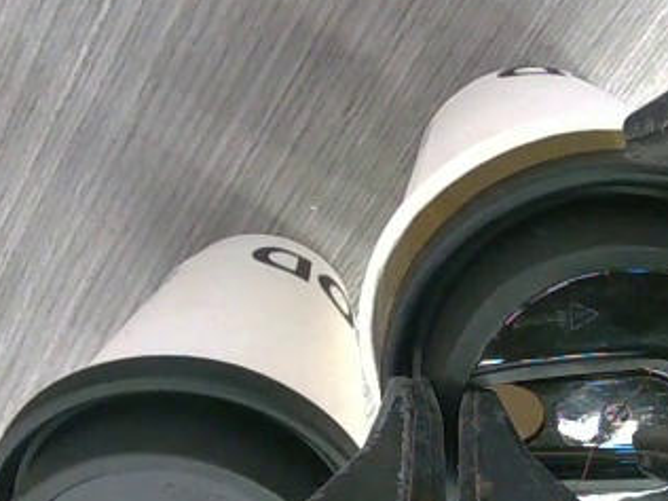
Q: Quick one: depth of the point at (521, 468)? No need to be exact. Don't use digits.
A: ten centimetres
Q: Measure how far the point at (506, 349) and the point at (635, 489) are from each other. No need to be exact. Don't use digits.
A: four centimetres
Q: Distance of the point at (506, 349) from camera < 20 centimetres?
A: yes
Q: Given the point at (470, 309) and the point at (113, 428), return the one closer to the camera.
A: the point at (470, 309)
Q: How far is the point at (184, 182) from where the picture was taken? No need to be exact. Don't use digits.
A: twenty-seven centimetres
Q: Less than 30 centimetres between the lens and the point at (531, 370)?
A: yes
